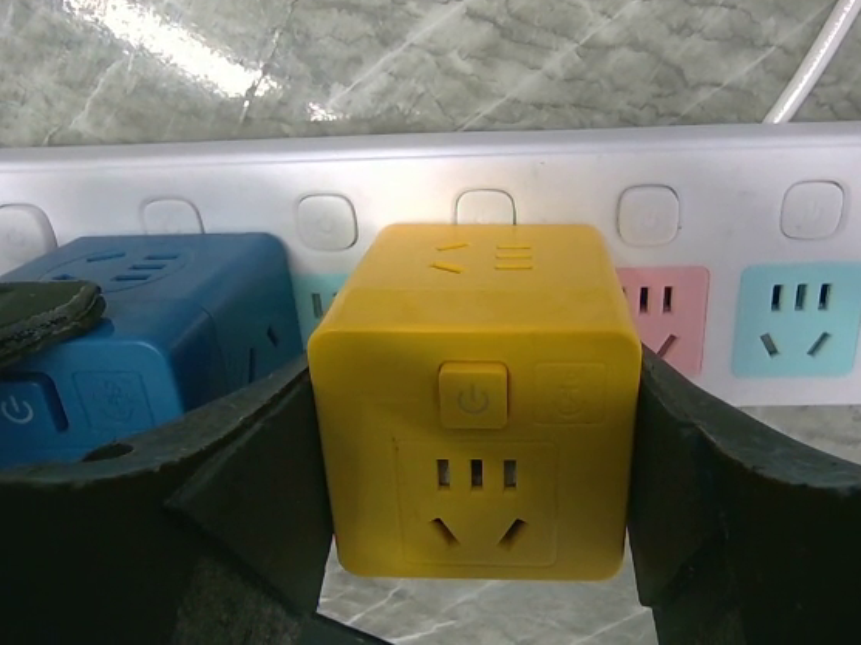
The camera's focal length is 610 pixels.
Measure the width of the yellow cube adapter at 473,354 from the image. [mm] 58 millimeters.
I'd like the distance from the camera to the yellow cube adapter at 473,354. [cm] 10.7 centimeters.
